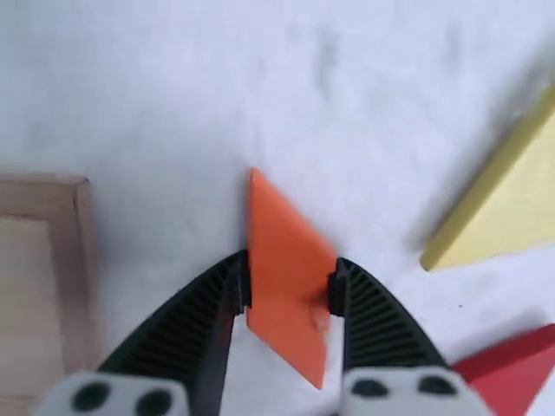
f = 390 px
Measured from the camera, the spot at x=62, y=237 is 11.7 centimetres away.
Measured point to point, the spot at x=347, y=251 and the spot at x=375, y=61 are 5.7 centimetres apart.
The segment joining the spot at x=322, y=130 and the spot at x=299, y=321 has a length of 6.7 centimetres.
Going straight from the spot at x=71, y=364 to the spot at x=186, y=48 covers 11.4 centimetres.
The distance between the camera and the spot at x=322, y=130 comes out to 10.7 centimetres.
Measured from the camera, the spot at x=186, y=48 is 9.8 centimetres away.
Relative to the camera, the spot at x=299, y=321 sits at a depth of 13.4 centimetres.
As for the spot at x=375, y=61 and the spot at x=347, y=251, the farther away is the spot at x=347, y=251.
